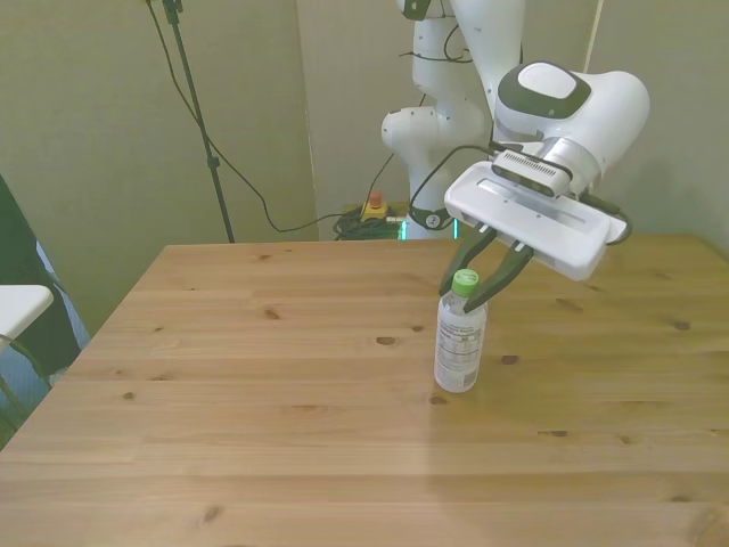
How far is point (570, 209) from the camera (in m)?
0.49
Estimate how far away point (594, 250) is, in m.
0.46
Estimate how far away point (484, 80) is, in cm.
70.7
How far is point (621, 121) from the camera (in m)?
0.51
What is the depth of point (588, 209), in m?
0.48
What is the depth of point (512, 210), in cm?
52.3
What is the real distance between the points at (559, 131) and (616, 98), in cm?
7.1
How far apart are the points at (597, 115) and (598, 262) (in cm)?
17.5
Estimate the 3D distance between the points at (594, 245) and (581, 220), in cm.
3.7
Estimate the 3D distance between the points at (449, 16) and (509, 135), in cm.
38.0
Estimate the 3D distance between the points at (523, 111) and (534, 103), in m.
0.02
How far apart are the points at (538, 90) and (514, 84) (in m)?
0.03
